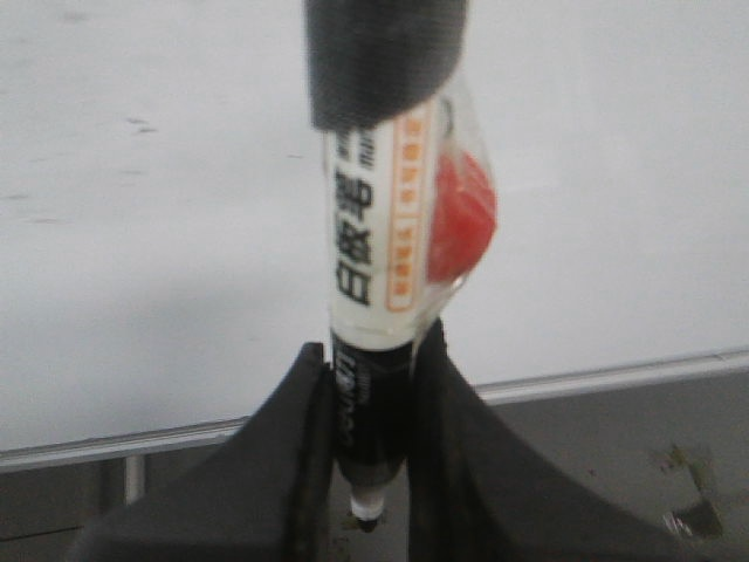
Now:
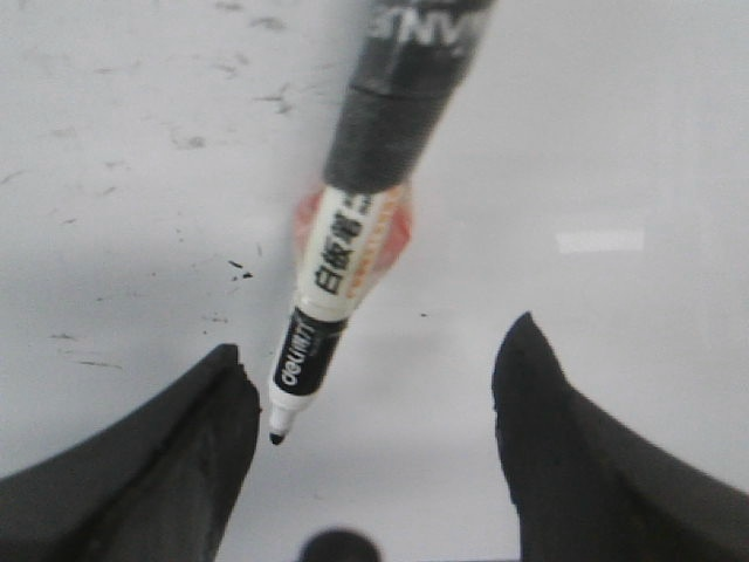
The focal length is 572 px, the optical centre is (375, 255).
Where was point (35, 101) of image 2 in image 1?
out of view
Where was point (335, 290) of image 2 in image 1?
moved
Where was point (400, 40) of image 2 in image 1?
out of view
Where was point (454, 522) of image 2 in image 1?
hidden
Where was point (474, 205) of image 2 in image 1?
hidden
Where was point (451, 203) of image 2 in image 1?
hidden
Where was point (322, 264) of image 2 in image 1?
moved
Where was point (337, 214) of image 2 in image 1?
moved
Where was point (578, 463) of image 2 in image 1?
on the gripper
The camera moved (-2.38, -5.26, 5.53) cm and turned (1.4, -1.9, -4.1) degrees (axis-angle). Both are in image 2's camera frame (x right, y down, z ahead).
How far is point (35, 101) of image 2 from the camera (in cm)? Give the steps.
Same point in image 1: out of view, so can't triangulate
Estimated depth ~ 12.9 cm
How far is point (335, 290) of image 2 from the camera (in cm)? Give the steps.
Same point in image 1: it moved, so can't triangulate
Estimated depth ~ 13.1 cm
